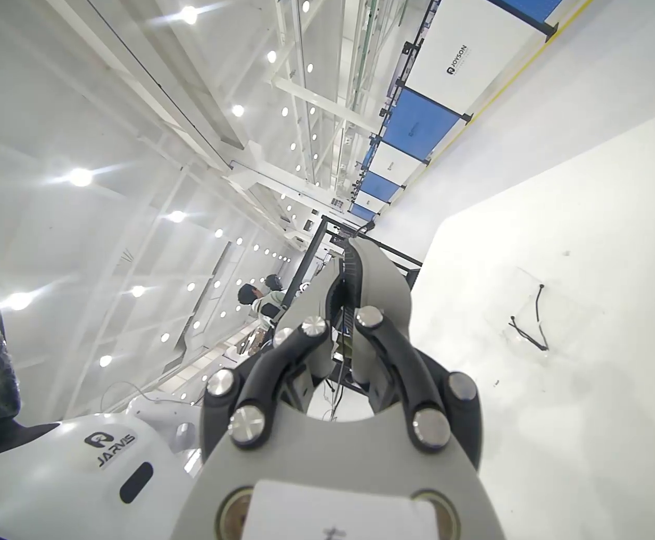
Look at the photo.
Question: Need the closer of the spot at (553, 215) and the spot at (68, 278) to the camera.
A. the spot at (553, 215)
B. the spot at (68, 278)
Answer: A

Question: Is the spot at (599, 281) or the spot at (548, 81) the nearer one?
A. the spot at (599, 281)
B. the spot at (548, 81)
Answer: A

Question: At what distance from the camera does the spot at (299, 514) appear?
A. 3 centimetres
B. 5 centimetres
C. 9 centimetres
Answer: B

